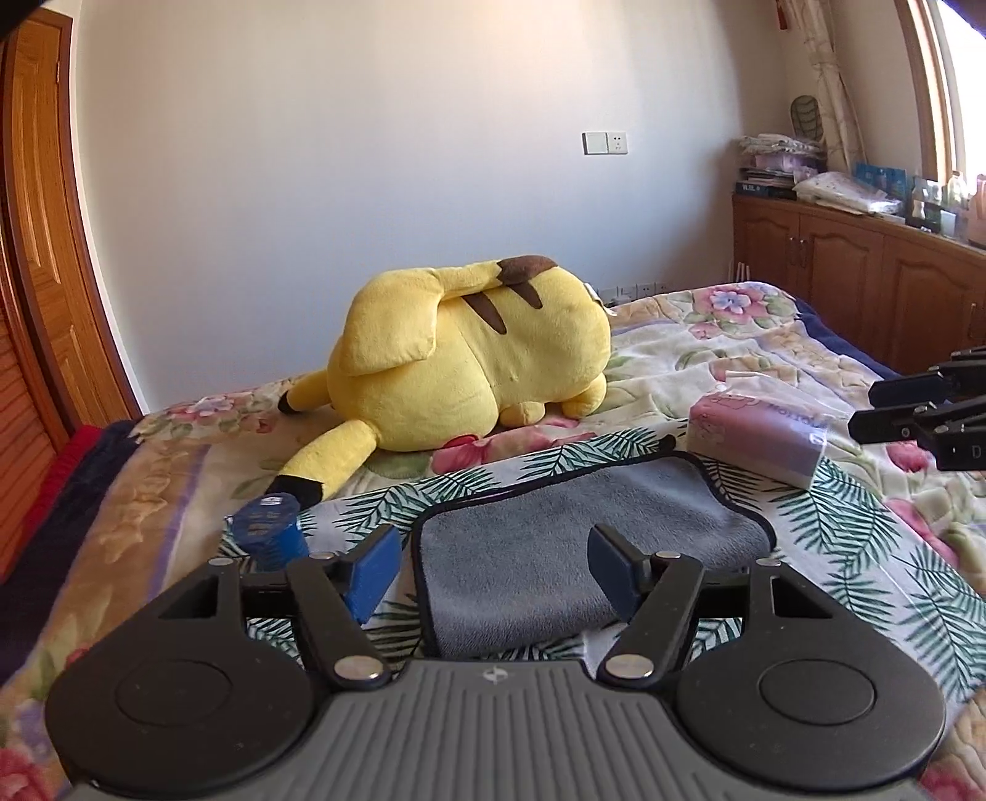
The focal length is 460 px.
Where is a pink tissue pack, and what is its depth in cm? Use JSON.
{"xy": [758, 431], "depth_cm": 40.8}
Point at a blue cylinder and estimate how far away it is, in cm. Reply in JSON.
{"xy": [270, 529], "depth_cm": 34.3}
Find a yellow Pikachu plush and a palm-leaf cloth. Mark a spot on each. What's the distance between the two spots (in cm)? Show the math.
Yellow Pikachu plush: pixel (468, 364), depth ≈ 55.0 cm
Palm-leaf cloth: pixel (863, 524), depth ≈ 33.3 cm
Difference in the image plane ≈ 42.6 cm
Depth difference = 55.0 - 33.3 = 21.7 cm
Straight-line distance = √(difference in the image plane² + depth difference²) = √(42.6² + 21.7²) = 47.8 cm
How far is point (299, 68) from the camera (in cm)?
102.0
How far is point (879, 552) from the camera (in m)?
0.30
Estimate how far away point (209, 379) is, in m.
1.45
